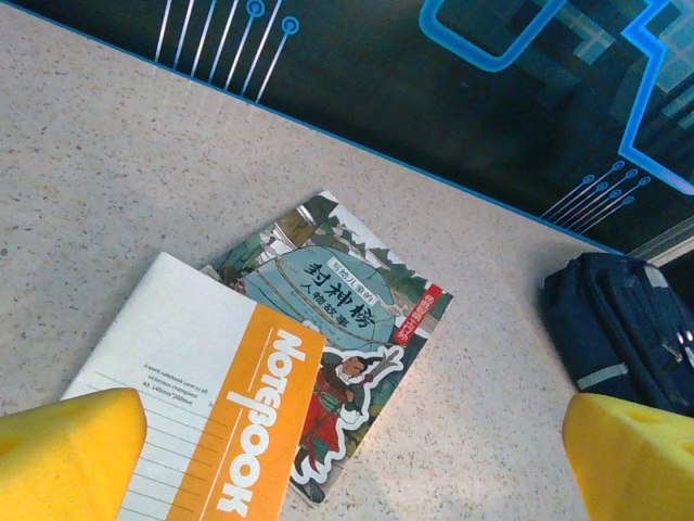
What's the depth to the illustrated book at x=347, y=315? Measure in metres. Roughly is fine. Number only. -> 0.36
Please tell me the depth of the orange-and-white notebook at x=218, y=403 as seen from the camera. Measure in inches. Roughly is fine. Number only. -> 10
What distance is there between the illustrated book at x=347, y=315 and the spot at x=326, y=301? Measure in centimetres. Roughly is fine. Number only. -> 2
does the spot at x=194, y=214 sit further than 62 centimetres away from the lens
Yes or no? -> no
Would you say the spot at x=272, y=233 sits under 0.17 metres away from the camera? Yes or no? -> no
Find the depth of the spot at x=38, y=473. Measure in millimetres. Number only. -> 65
